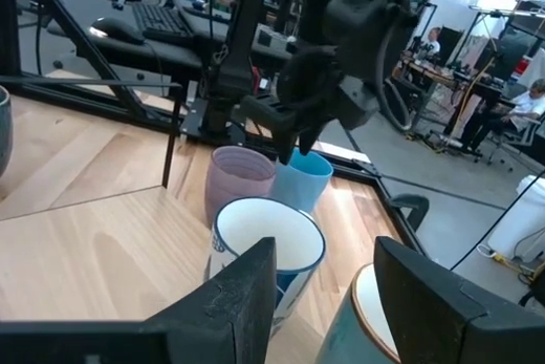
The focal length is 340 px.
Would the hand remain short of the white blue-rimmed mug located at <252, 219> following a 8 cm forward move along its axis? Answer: yes
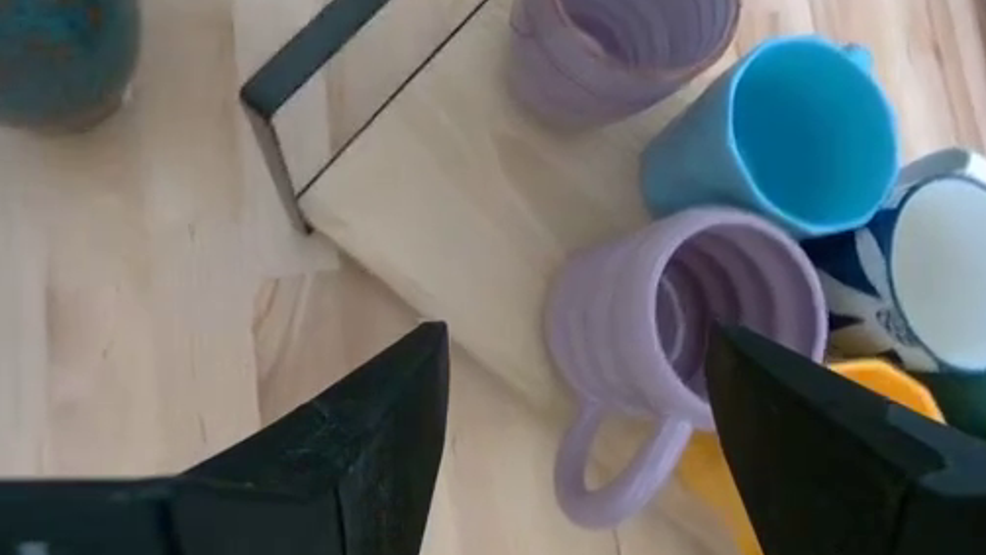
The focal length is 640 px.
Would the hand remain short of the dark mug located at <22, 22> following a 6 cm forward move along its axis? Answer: yes
